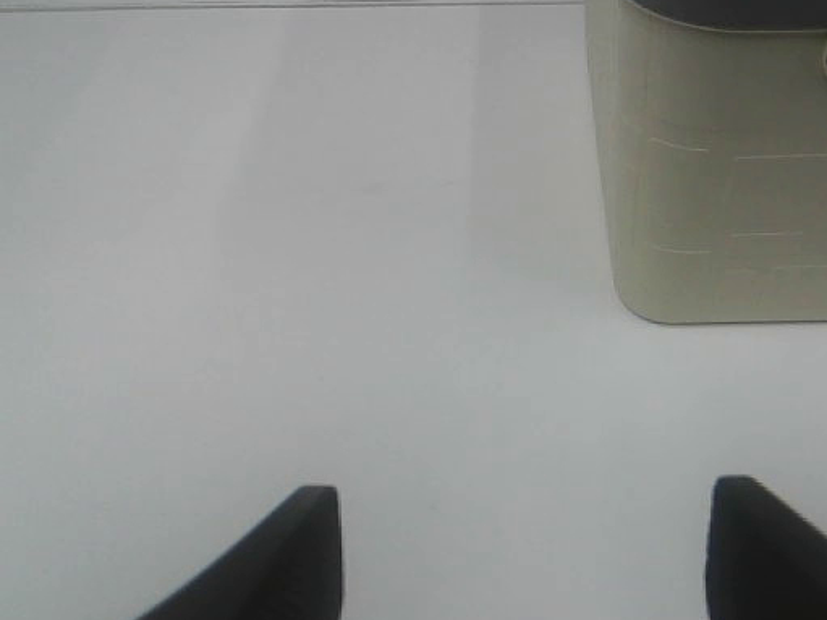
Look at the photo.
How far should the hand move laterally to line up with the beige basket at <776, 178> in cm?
12.5 right
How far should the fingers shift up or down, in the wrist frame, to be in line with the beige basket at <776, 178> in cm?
0.3 up
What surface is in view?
It is a plain, smooth, white or pale grey surface.
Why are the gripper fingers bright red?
The gripper fingers are actually black, not red.
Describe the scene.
A beige or olive-grey container with a dark top sits at the upper right, partly cut off by the edge of the photo. The rest of the pale surface is mostly empty. Two black gripper fingers show at the bottom.
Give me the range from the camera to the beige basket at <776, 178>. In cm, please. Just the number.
37.8
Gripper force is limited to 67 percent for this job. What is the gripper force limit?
67 percent
